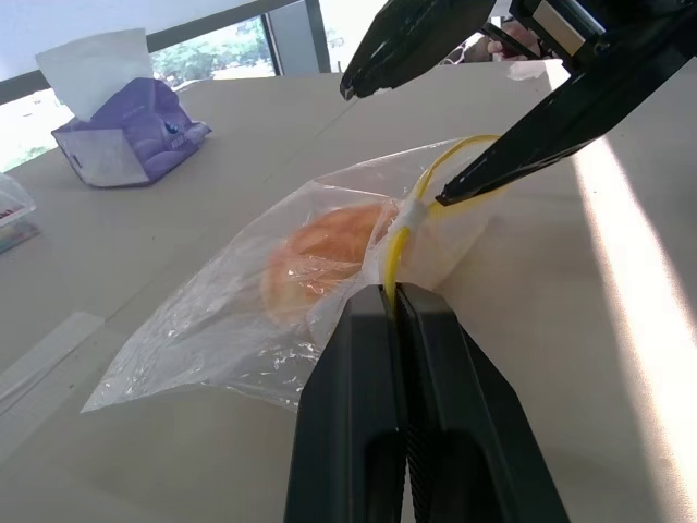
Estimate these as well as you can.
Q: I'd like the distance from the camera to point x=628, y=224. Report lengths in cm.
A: It's roughly 23.7 cm from the lens.
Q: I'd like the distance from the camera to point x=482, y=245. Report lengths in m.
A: Depth: 0.242 m.
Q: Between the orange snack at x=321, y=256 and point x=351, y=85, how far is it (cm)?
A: roughly 9.2 cm
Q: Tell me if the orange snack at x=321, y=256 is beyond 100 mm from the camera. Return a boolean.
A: true
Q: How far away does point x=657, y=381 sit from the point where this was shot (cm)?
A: Close to 16.2 cm.
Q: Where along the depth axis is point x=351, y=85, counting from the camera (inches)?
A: Depth: 4.4 in.
